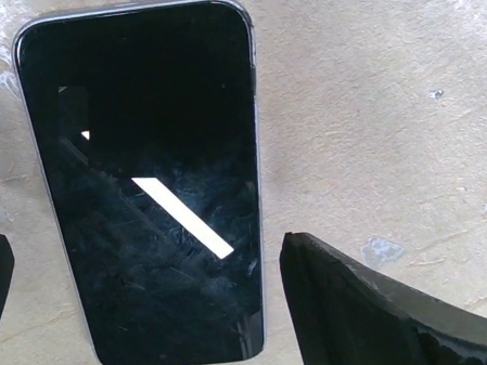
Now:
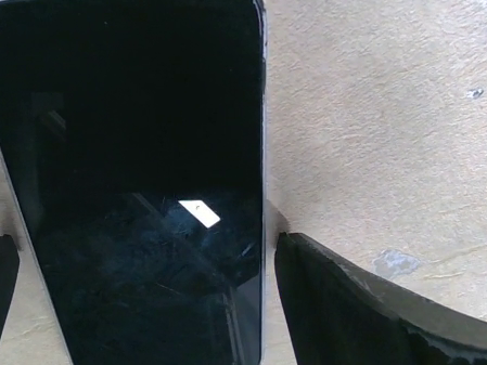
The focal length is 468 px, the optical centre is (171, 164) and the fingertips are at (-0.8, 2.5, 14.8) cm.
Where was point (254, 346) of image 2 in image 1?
[257, 329]
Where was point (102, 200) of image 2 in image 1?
[121, 190]
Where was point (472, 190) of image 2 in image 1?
[444, 180]
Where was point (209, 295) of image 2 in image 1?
[215, 277]
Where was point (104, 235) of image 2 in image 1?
[122, 221]
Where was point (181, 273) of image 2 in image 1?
[189, 256]
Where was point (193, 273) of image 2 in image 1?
[200, 256]
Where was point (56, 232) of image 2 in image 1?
[82, 218]
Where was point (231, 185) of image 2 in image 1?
[230, 176]
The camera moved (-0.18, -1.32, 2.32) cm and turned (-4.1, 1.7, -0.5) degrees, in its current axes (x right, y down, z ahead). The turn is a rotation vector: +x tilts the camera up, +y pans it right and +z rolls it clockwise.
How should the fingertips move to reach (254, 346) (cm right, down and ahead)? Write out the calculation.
Match in image 1: (257, 329)
Lens distortion: small
Without the rotation = (257, 329) rotated by (4.1, -1.7, 0.5) degrees = (240, 292)
Disparity in y = 292 − 346 = -54 px
Pixels from centre = 292 − 164 = 128 px
Depth = (focal length × move down − pixels from centre × move ahead) ÷ disparity = (468 × (-1.32) − 128 × 2.32) ÷ (-54) = (-617.76 − 296.96) ÷ (-54) = -914.72 ÷ (-54) = 16.9 cm
Right of the camera = (x − centre x) × depth ÷ focal length = (254 − 171) × 16.9 ÷ 468 = 3.0 cm
Down from the camera = (y − centre y) × depth ÷ focal length = (346 − 164) × 16.9 ÷ 468 = 6.6 cm
From the fingertips = (right, down, depth) − fingertips = (3.0, 6.6, 16.9) − (-0.8, 2.5, 14.8) = (3.8, 4.1, 2.1) cm
If I closed now, would that point be between the fingertips? no
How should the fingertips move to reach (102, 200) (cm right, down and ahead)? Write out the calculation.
Match in image 1: (121, 190)
Lens distortion: small
Without the rotation = (121, 190) rotated by (4.1, -1.7, 0.5) degrees = (107, 156)
Disparity in y = 156 − 200 = -44 px
Pixels from centre = 156 − 164 = -8 px
Depth = (focal length × move down − pixels from centre × move ahead) ÷ disparity = (468 × (-1.32) − (-8) × 2.32) ÷ (-44) = (-617.76 − (-18.56)) ÷ (-44) = -599.2 ÷ (-44) = 13.6 cm
Right of the camera = (x − centre x) × depth ÷ focal length = (102 − 171) × 13.6 ÷ 468 = -2.0 cm
Down from the camera = (y − centre y) × depth ÷ focal length = (200 − 164) × 13.6 ÷ 468 = 1.0 cm
From the fingertips = (right, down, depth) − fingertips = (-2.0, 1.0, 13.6) − (-0.8, 2.5, 14.8) = (-1.2, -1.5, -1.2) cm
If I closed now, would that point be between the fingertips? no
